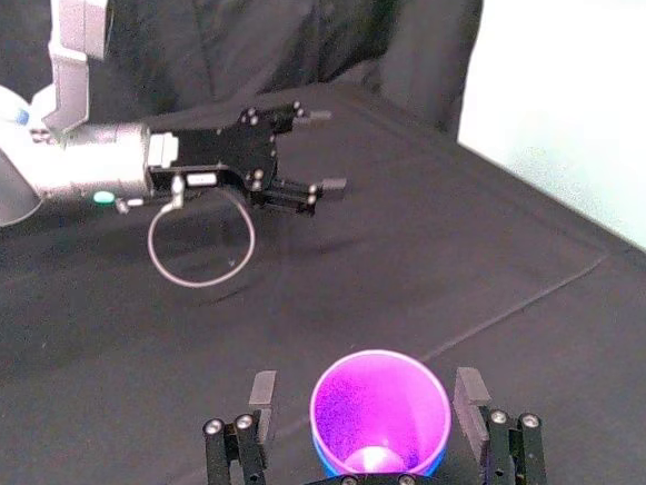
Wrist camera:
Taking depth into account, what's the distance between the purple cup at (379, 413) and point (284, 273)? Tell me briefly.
Around 0.196 meters, point to point.
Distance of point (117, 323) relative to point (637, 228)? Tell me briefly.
Approximately 0.756 meters.
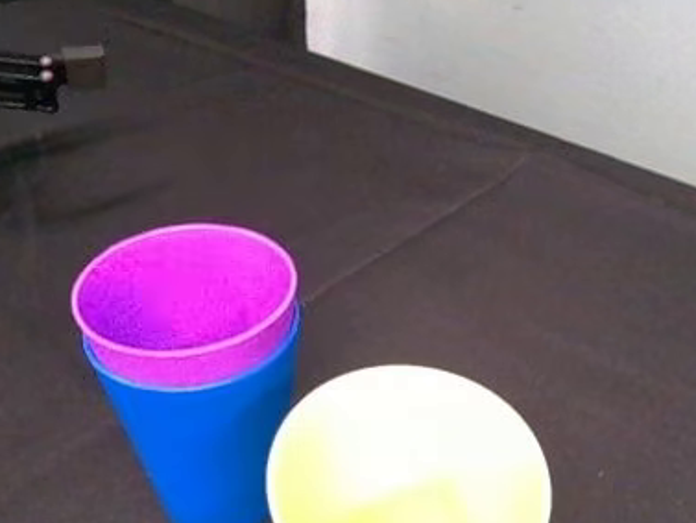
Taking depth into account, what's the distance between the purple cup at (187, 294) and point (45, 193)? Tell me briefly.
Around 0.251 meters, point to point.
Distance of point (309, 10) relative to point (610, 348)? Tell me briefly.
Approximately 0.834 meters.
